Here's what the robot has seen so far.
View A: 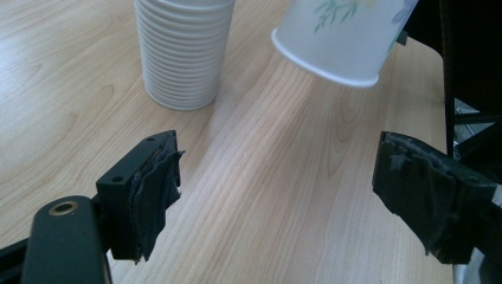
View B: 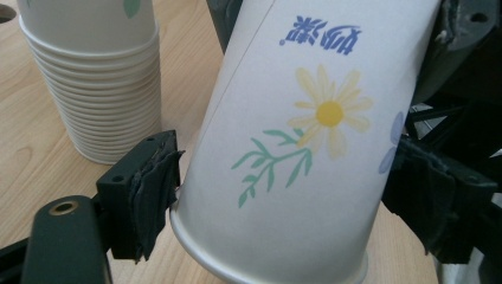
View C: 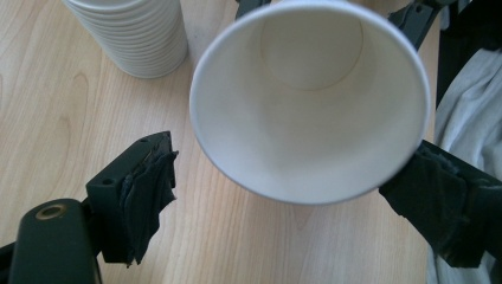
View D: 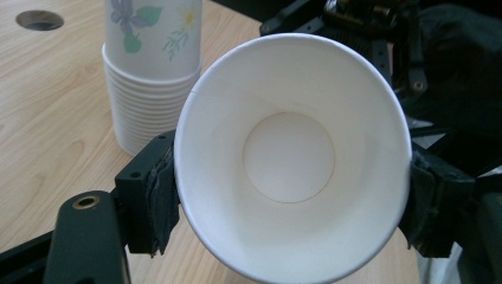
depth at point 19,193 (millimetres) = 198
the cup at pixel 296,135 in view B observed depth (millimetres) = 63
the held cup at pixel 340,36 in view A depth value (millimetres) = 109
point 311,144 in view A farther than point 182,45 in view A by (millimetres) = 73
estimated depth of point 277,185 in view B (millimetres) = 64
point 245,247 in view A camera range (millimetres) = 191
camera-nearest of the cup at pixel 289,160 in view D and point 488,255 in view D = point 488,255 in view D
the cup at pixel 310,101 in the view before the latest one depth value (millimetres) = 137
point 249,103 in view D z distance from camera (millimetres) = 100
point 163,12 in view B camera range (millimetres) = 381
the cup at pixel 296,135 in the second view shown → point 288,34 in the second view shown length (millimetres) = 25
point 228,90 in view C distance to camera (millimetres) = 108
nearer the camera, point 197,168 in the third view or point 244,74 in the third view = point 244,74 in the third view
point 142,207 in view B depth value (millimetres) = 70
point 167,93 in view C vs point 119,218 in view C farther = point 167,93 in view C
